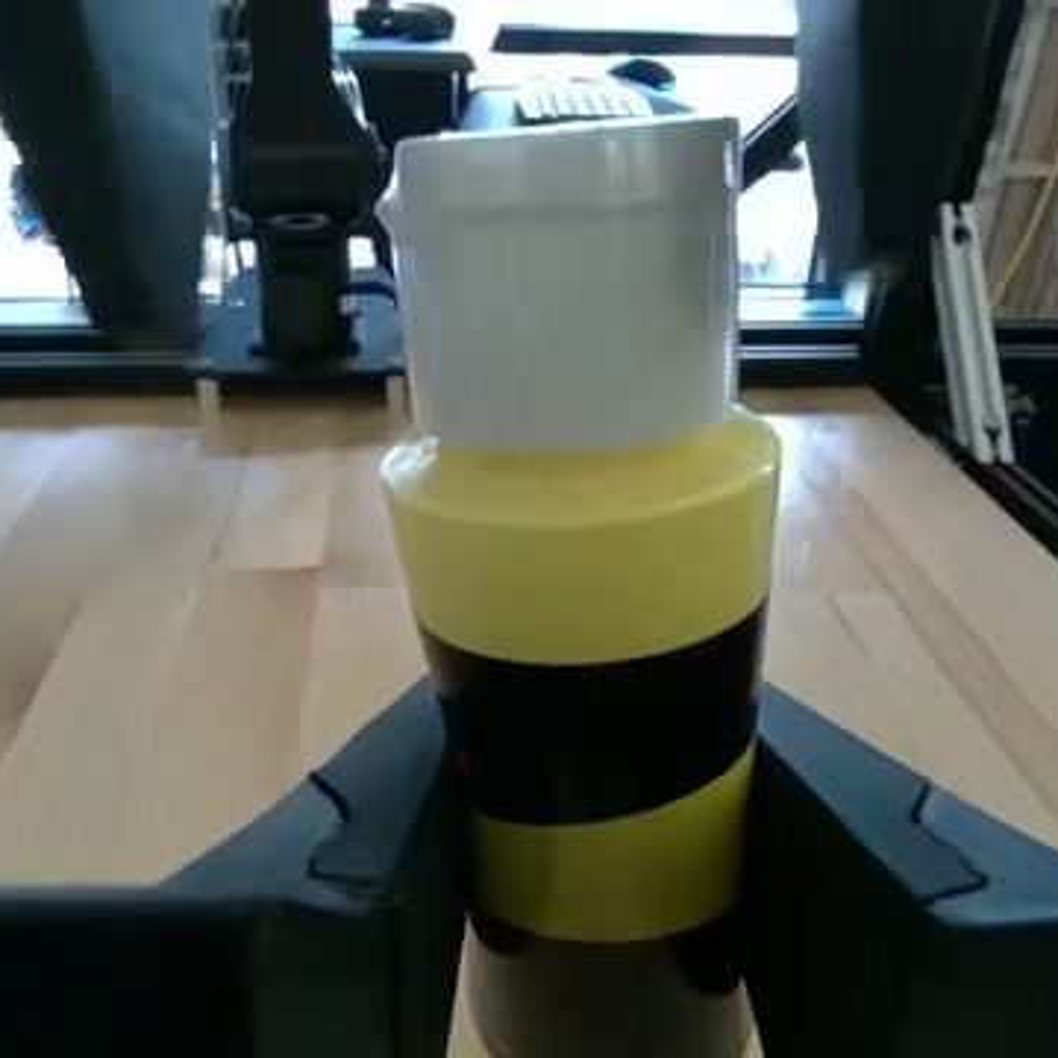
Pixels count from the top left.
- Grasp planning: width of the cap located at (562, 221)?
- Close to 2.4 cm.
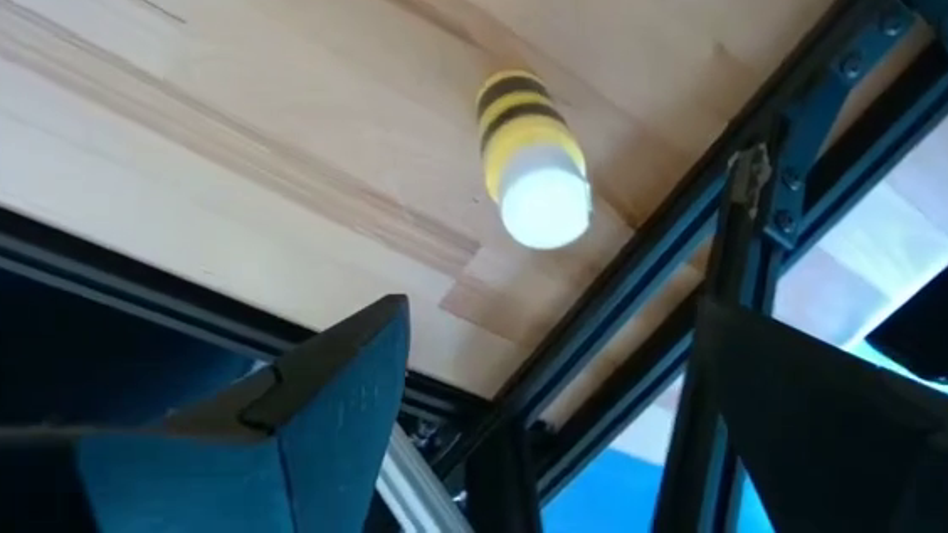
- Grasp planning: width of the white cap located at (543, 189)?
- Close to 2.7 cm.
